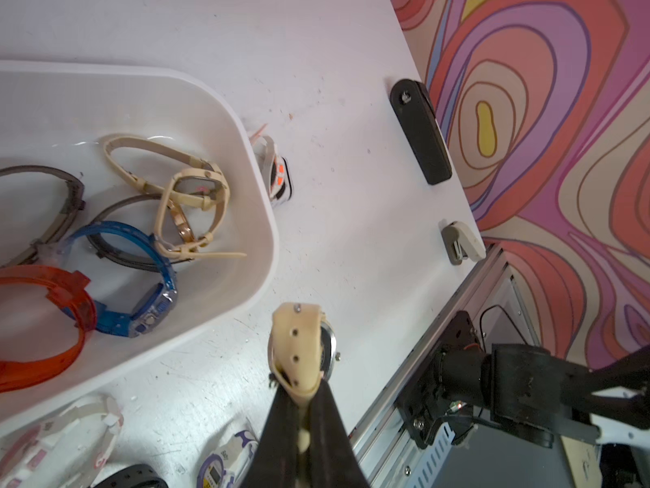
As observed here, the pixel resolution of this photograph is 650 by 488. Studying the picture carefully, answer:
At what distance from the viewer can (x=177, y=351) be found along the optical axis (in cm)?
20.9

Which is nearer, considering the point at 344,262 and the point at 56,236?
the point at 56,236

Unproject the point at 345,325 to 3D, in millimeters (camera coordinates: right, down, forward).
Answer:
(22, 87, 318)

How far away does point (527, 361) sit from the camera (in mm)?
304

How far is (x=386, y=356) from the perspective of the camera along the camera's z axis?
0.351 m

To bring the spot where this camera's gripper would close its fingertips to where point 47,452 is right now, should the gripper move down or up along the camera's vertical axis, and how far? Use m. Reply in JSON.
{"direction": "down", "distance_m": 0.059}

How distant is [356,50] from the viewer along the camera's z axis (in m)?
0.399

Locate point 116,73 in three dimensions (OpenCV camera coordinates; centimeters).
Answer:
(-12.6, -9.7, 15.1)

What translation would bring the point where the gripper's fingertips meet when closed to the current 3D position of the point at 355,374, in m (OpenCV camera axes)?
(0.042, 0.090, 0.221)

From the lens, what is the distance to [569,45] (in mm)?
413

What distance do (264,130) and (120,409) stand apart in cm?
26.0

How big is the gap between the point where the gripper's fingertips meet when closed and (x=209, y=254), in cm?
12.6

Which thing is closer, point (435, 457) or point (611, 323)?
point (435, 457)

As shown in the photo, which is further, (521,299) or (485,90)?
(521,299)

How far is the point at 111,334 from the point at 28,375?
1.64 inches

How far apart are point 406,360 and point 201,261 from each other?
0.293m

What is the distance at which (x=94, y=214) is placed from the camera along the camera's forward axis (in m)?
0.183

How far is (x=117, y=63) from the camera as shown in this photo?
20.6 cm

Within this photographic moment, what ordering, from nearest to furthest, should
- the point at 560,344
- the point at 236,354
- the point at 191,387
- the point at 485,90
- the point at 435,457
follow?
the point at 191,387 < the point at 236,354 < the point at 435,457 < the point at 485,90 < the point at 560,344

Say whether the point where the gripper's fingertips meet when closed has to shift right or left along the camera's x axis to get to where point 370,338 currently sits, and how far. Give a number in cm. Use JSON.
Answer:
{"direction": "right", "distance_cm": 6.2}

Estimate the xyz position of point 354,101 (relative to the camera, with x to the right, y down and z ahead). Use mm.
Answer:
(38, -185, 380)

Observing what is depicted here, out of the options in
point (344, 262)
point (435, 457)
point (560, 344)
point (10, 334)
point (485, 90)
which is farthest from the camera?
point (560, 344)

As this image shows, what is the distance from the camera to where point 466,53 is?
494 mm

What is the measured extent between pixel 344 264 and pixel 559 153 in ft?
1.339

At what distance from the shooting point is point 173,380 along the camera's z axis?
20.5 centimetres

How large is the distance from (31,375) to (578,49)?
26.16 inches

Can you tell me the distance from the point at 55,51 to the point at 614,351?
0.856 meters
